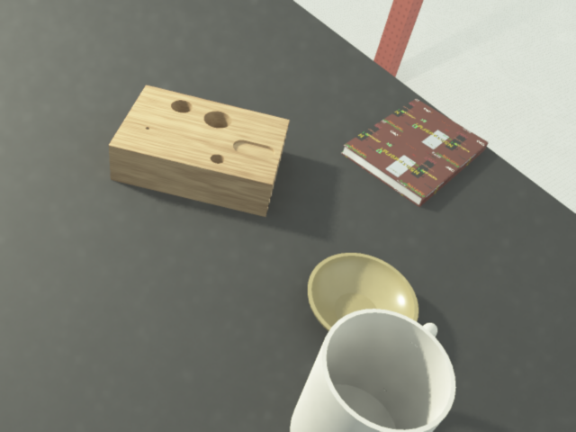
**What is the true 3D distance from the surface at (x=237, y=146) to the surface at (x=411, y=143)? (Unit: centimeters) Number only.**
24.1

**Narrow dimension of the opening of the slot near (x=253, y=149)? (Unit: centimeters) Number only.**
2.3

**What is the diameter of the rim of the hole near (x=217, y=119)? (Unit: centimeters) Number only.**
3.1

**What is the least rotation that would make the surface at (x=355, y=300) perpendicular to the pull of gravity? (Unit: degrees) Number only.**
0

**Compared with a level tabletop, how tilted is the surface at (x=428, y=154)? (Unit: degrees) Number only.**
0

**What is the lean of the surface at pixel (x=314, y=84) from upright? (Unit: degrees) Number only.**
90

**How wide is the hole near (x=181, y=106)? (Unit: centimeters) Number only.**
2.4

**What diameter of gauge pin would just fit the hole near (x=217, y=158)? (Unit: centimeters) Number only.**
1.5

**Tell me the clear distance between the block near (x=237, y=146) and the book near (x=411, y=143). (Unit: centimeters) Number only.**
7.4

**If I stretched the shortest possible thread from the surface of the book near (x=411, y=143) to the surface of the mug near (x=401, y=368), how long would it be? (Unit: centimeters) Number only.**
22.7

